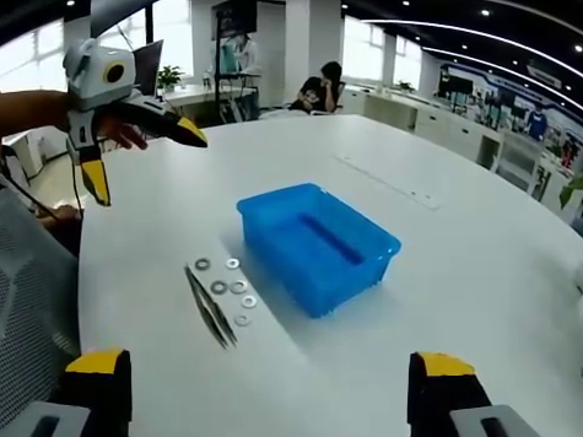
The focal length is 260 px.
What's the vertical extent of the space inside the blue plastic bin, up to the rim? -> around 0.05 m
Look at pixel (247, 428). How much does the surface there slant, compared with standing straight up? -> around 90°
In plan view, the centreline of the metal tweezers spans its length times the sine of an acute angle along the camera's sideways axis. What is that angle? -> around 37°
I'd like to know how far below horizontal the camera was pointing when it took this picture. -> around 33°
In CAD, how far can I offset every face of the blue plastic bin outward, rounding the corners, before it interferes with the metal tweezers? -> around 0.07 m
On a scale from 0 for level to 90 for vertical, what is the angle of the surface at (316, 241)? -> around 1°
